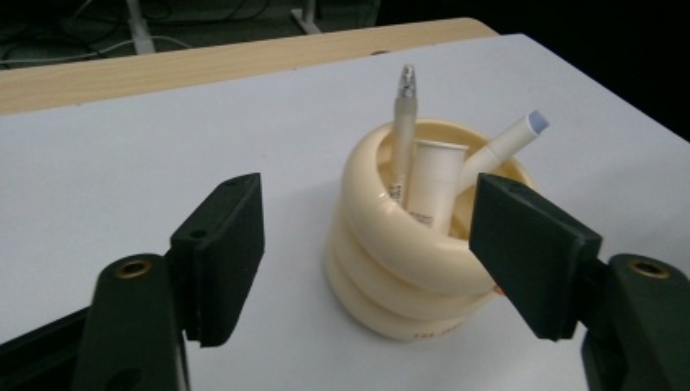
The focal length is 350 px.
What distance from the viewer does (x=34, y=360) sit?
0.06 metres

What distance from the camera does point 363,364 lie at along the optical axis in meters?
0.20

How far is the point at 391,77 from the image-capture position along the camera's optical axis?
1.303ft

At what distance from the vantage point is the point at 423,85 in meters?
0.40

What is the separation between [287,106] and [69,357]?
0.969ft

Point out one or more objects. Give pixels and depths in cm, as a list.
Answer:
- white table sheet [161,139]: 28.2 cm
- silver-tipped pen [406,129]: 17.8 cm

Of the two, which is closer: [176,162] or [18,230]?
[18,230]

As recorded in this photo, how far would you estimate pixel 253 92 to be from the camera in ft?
1.11

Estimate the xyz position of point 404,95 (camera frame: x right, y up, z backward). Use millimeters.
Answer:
(30, 49, -173)

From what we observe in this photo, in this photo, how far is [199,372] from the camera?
18.4 centimetres

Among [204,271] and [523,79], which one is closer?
[204,271]

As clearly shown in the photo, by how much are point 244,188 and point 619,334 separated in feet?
0.28

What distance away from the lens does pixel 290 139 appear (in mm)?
307

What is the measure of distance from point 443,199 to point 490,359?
11.0cm

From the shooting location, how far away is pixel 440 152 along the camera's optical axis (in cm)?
18.1

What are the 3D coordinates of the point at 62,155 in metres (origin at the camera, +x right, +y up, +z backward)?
(-0.206, 0.029, -0.256)

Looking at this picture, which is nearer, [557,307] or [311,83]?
[557,307]

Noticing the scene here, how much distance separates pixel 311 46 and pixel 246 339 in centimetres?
36.4
